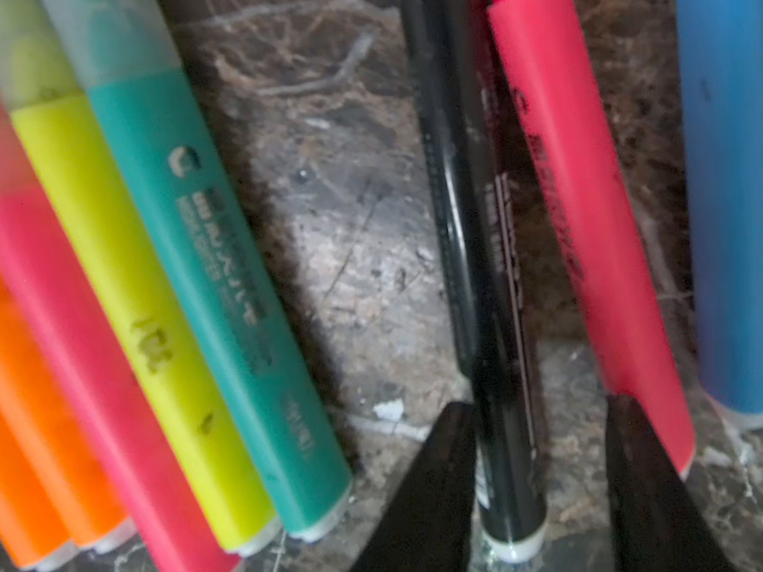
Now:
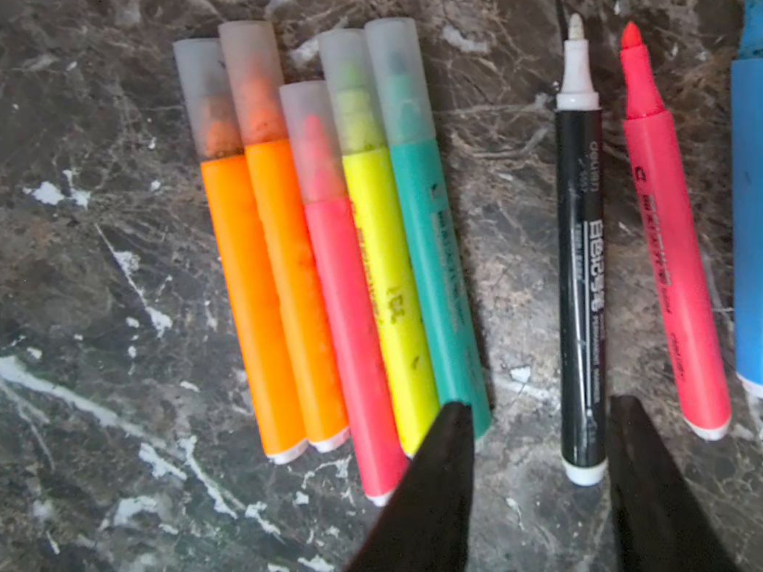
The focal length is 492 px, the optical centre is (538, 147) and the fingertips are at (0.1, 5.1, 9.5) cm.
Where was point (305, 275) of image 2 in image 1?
[3, 311]
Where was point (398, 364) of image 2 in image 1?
[179, 429]
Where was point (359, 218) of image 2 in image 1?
[62, 216]
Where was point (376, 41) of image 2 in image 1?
out of view
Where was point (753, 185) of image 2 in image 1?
[715, 102]
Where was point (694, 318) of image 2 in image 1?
[628, 323]
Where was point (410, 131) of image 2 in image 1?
[114, 60]
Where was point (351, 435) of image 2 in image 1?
[138, 527]
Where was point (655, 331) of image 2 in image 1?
[579, 335]
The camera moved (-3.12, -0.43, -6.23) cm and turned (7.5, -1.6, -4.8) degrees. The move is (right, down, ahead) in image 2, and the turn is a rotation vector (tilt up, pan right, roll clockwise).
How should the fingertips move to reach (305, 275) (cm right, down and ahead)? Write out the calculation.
Same point in image 1: (3, 311)
Lens distortion: small
Without the rotation = (3, 311) rotated by (-7.5, 1.6, 4.8) degrees = (-7, 333)
Shift in x = -7 − 305 = -312 px
Pixels from centre = -7 − 538 = -545 px
Depth = (focal length × move right − pixels from centre × move ahead) / shift = (492 × (-3.12) − (-545) × (-6.23)) / (-312) = (-1535.04 − 3395.35) / (-312) = -4930.39 / (-312) = 15.8 cm
Right of the camera ≈ -7.5 cm
Down from the camera ≈ 3.8 cm
From the fingertips = (right, down, depth) − fingertips = (-7.5, 3.8, 15.8) − (0.1, 5.1, 9.5) = (-7.6, -1.3, 6.3) cm
If I closed now, would that point be between the fingertips? no
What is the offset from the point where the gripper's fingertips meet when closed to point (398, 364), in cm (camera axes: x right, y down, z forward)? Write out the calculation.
Same point in image 1: (179, 429)
Lens distortion: small
Without the rotation = (179, 429) rotated by (-7.5, 1.6, 4.8) degrees = (144, 481)
Shift in x = 144 − 398 = -254 px
Pixels from centre = 144 − 538 = -394 px
Depth = (focal length × move right − pixels from centre × move ahead) / shift = (492 × (-3.12) − (-394) × (-6.23)) / (-254) = (-1535.04 − 2454.62) / (-254) = -3989.66 / (-254) = 15.7 cm
Right of the camera ≈ -4.5 cm
Down from the camera ≈ 6.5 cm
From the fingertips = (right, down, depth) − fingertips = (-4.5, 6.5, 15.7) − (0.1, 5.1, 9.5) = (-4.6, 1.4, 6.2) cm
If I closed now, would that point be between the fingertips? no
